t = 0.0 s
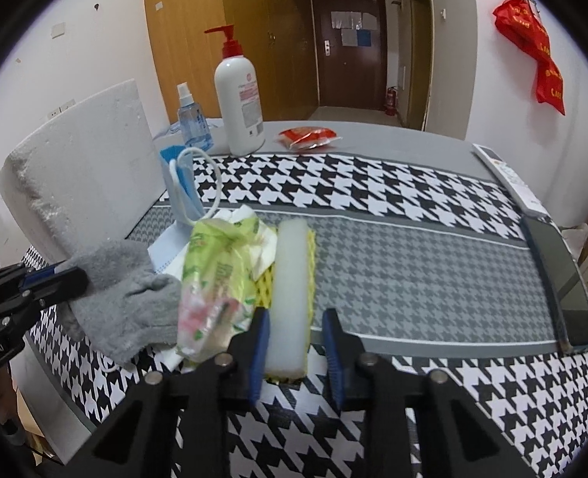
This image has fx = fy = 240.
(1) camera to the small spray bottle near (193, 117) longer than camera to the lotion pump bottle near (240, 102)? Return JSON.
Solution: {"answer": true}
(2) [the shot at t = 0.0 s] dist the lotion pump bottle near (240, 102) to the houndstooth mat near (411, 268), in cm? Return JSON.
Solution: {"answer_cm": 27.8}
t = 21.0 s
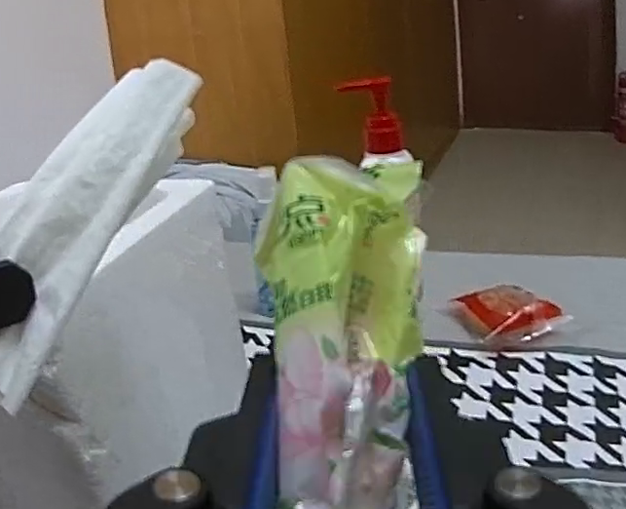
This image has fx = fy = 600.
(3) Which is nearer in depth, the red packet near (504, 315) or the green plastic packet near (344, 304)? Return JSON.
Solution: {"answer": "green plastic packet"}
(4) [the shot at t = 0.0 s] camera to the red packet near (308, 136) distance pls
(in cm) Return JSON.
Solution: {"answer_cm": 29.7}
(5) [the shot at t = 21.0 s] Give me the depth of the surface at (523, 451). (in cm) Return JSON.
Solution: {"answer_cm": 33.4}
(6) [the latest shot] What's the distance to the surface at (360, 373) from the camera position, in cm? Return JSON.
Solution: {"answer_cm": 10.7}
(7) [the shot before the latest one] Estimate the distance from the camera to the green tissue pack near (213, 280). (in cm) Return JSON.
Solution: {"answer_cm": 11.1}
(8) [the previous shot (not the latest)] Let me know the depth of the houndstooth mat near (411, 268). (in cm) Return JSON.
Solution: {"answer_cm": 15.9}
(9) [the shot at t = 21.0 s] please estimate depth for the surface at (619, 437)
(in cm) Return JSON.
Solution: {"answer_cm": 32.6}
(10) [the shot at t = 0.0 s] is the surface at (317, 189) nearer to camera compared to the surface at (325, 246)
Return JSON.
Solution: {"answer": false}
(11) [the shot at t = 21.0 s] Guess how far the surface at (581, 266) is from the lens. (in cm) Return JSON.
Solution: {"answer_cm": 52.6}
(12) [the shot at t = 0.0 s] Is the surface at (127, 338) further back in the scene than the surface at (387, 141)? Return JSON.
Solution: {"answer": false}
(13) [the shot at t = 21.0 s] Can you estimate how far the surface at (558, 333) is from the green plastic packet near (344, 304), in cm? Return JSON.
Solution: {"answer_cm": 38.0}
